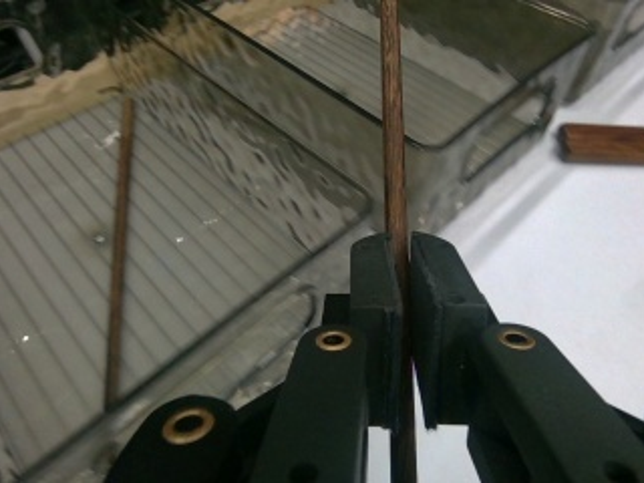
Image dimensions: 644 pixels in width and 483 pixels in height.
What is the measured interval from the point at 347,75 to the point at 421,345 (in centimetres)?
29.1

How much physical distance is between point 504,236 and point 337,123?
0.12 m

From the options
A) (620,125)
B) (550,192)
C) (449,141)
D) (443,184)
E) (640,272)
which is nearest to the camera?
(449,141)

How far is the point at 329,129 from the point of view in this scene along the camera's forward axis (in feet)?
0.72

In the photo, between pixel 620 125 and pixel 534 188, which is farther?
pixel 620 125

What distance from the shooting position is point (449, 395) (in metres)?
0.08

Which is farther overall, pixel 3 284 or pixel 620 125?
pixel 620 125

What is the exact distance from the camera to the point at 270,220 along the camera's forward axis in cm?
25.0

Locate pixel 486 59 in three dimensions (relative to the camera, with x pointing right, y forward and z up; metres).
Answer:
(0.116, 0.298, 0.129)

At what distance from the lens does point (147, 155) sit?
284mm

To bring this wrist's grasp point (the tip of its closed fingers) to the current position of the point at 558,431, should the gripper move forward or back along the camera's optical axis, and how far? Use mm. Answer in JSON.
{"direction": "back", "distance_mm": 62}

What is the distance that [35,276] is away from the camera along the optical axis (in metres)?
0.23

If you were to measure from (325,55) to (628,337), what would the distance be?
0.29 meters

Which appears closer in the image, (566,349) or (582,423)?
(582,423)

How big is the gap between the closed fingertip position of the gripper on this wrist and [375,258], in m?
0.02

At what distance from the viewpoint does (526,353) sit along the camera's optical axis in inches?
2.56

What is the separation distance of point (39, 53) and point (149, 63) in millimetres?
87

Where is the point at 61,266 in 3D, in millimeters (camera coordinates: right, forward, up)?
(-135, 238, -13)

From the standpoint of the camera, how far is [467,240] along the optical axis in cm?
24.2

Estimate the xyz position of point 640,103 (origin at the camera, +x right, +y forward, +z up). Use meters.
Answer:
(0.243, 0.311, 0.105)

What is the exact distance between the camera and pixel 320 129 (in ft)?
0.73

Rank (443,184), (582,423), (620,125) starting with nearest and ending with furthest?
1. (582,423)
2. (443,184)
3. (620,125)

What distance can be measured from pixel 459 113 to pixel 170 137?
0.653 ft

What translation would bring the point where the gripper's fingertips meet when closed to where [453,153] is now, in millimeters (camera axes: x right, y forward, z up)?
(38, 72, 45)

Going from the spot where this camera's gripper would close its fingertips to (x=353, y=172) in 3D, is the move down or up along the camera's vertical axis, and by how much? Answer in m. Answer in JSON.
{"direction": "up", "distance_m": 0.043}

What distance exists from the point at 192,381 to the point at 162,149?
189 mm

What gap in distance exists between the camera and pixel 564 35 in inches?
9.95
